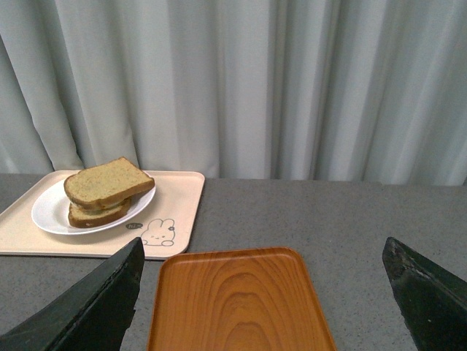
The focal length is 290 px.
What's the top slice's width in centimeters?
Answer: 13.6
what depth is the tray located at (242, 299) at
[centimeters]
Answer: 40.1
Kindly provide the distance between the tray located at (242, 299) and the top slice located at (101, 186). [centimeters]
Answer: 31.8
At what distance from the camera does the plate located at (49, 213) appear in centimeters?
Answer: 56.1
